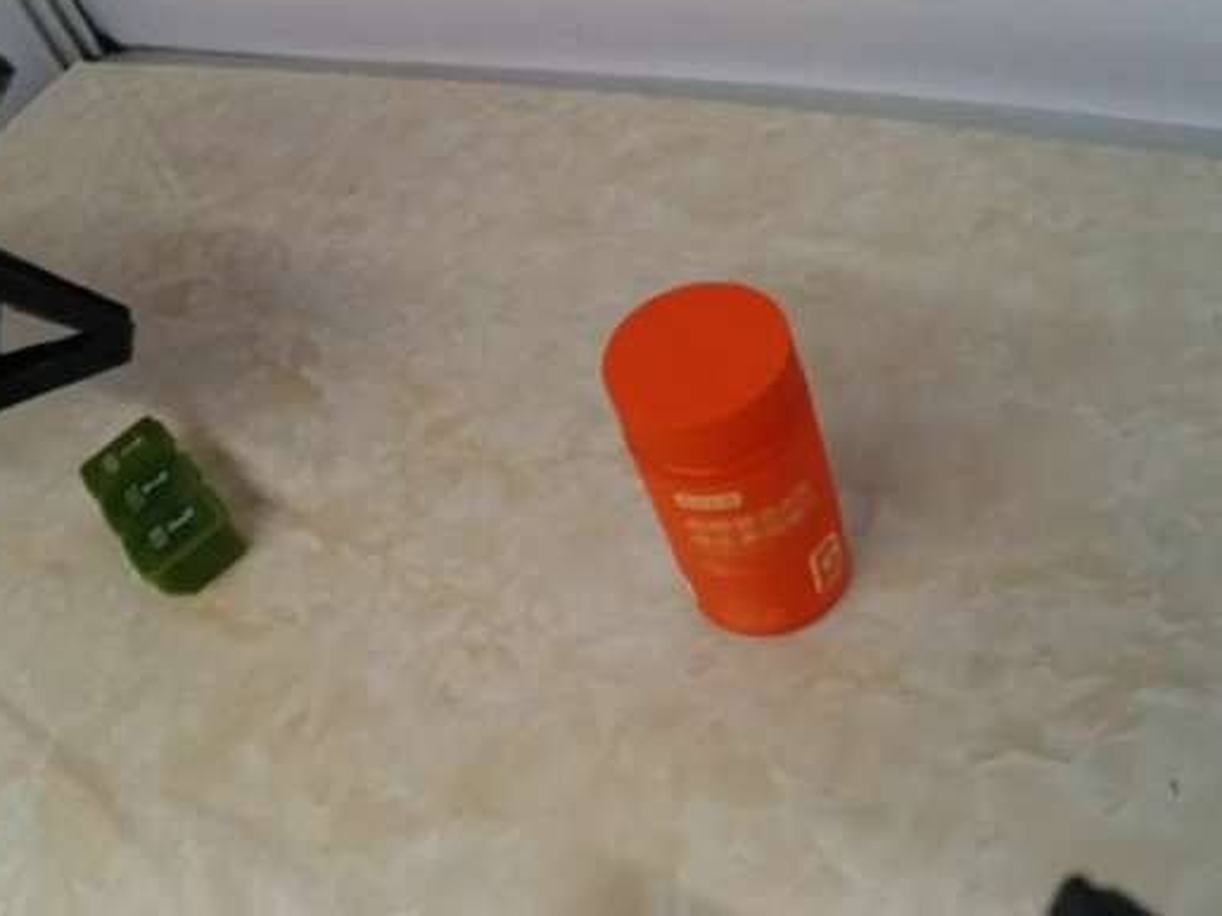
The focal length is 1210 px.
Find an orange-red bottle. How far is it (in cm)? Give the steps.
Position in the image: (708, 392)
Endpoints: (648, 488), (816, 432)
Size in the image = √((816 - 648)² + (488 - 432)²) = 177 px
Actual size ≈ 4.8 cm
Depth = focal length · actual size / size in the image = 1210 · 4.8 / 177 = 32.8 cm
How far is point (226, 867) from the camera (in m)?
0.374
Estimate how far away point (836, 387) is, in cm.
42.6
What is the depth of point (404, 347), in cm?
52.5
